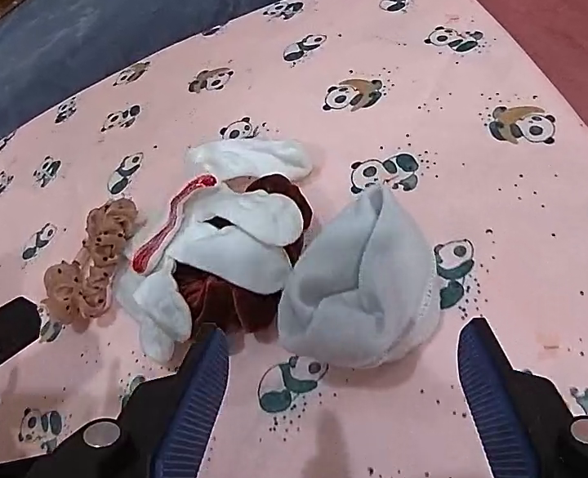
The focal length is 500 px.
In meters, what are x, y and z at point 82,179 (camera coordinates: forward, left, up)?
(0.331, 0.148, 0.040)

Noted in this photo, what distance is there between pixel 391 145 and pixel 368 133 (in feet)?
0.055

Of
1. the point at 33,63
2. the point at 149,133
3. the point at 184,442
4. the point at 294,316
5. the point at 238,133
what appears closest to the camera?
the point at 184,442

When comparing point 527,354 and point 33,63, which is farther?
point 33,63

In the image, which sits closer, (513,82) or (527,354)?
(527,354)

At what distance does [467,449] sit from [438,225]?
0.324 feet

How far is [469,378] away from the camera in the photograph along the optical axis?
110mm

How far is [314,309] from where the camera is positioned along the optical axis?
0.528 feet

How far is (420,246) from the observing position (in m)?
0.171

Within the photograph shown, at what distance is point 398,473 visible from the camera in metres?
0.167

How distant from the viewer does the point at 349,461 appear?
175mm

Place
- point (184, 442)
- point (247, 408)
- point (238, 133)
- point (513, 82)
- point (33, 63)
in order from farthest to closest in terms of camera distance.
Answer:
1. point (33, 63)
2. point (238, 133)
3. point (513, 82)
4. point (247, 408)
5. point (184, 442)

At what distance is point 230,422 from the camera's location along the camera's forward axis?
0.201 meters

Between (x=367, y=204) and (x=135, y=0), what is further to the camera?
(x=135, y=0)

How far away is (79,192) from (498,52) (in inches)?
11.16

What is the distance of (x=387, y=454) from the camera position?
172 millimetres

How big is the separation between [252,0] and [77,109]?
1.056 feet

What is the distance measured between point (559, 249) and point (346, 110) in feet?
0.469

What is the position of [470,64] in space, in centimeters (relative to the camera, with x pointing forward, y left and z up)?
(26.7, -10.1, 10.0)

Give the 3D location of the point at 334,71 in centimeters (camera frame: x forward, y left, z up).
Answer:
(30.2, -2.4, 10.4)

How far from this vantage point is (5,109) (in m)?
0.513

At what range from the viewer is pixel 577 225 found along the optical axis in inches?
7.53

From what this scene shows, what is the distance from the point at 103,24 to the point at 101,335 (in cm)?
45.0
